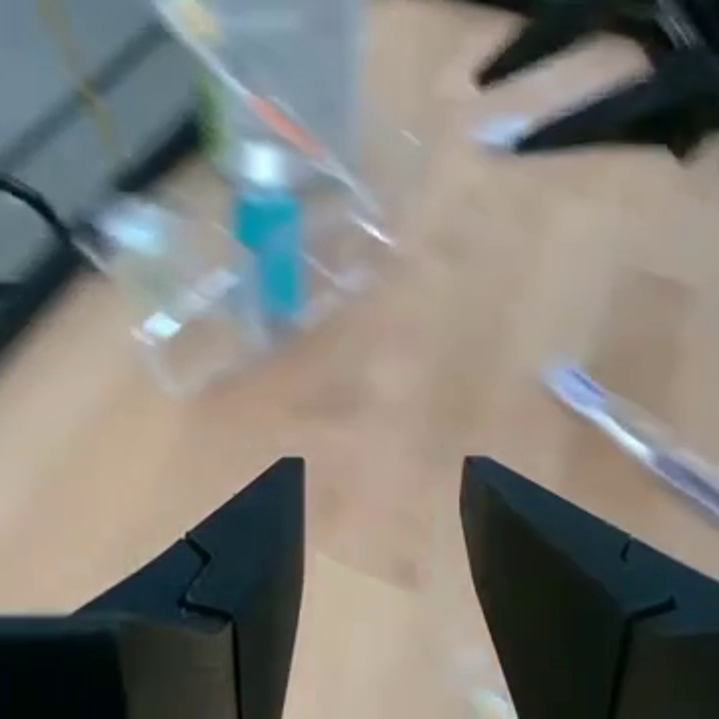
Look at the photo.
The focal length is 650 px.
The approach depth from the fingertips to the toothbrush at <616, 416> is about twenty-two centimetres.
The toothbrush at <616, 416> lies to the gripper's right.
